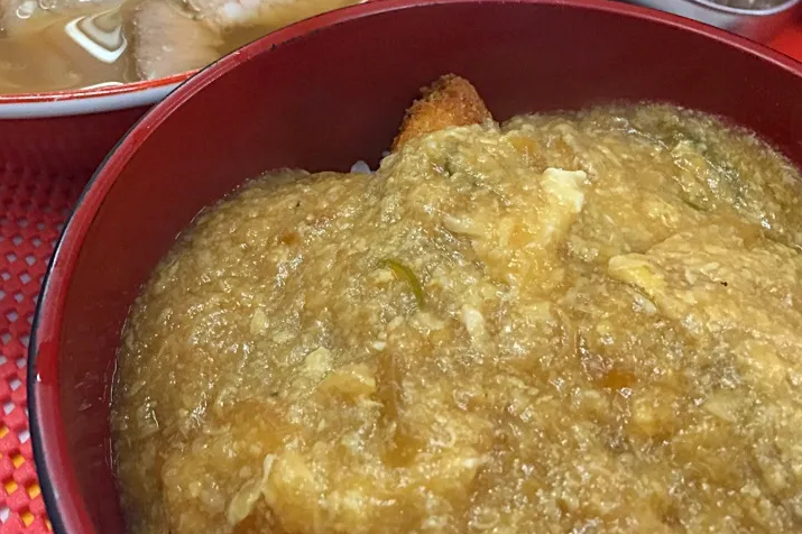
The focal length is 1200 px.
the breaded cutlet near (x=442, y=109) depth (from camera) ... 24.9 cm
